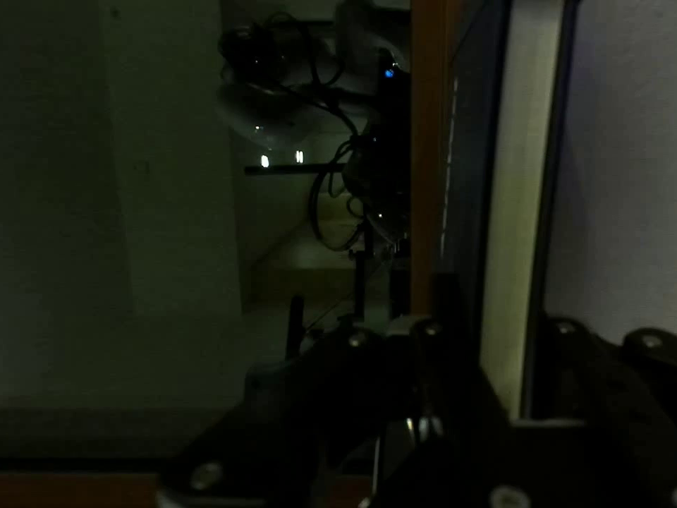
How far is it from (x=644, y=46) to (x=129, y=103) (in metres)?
4.397

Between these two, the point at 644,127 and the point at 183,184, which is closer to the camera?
the point at 644,127

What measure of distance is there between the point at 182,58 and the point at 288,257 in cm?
179.9

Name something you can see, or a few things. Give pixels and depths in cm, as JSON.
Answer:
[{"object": "dark book", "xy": [520, 184], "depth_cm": 12.2}]

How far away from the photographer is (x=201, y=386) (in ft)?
11.229

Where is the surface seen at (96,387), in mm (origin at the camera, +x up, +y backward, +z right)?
(-840, -3394, -1510)

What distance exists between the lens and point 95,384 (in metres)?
3.427

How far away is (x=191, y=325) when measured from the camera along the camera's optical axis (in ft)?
13.777

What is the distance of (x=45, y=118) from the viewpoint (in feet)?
11.610

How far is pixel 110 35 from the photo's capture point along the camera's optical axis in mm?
4020

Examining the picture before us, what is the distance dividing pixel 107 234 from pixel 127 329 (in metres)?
0.738

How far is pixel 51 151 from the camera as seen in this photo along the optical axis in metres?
3.588

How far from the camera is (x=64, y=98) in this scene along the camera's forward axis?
12.076 ft

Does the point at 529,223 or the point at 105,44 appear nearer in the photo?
the point at 529,223

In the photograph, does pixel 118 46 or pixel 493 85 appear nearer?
pixel 493 85

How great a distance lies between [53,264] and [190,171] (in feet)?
3.792

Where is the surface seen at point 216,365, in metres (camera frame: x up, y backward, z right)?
(-0.774, -3.665, -0.833)

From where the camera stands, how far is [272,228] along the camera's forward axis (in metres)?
4.658
